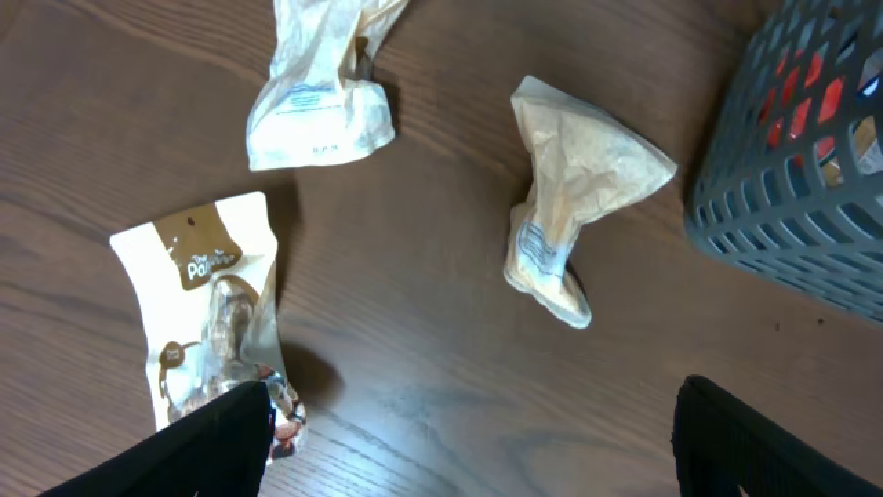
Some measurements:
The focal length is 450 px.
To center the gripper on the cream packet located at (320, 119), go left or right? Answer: left
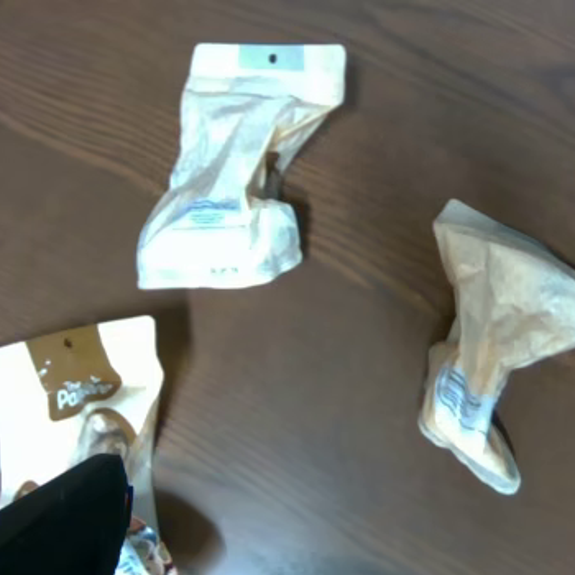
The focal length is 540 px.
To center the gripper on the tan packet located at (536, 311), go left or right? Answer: right
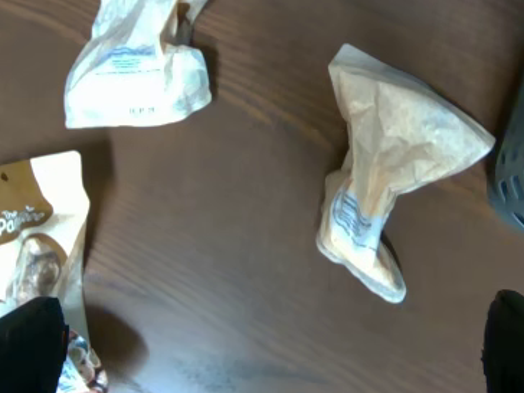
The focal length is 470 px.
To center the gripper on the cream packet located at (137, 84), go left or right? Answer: left
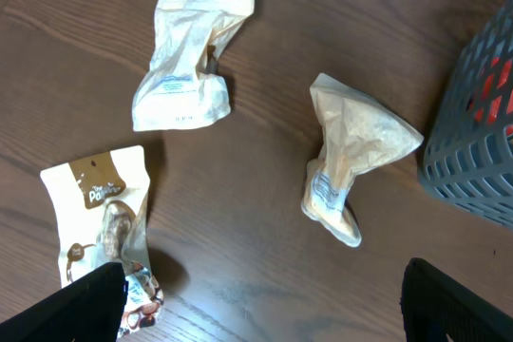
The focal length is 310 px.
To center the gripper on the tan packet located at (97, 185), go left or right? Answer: left
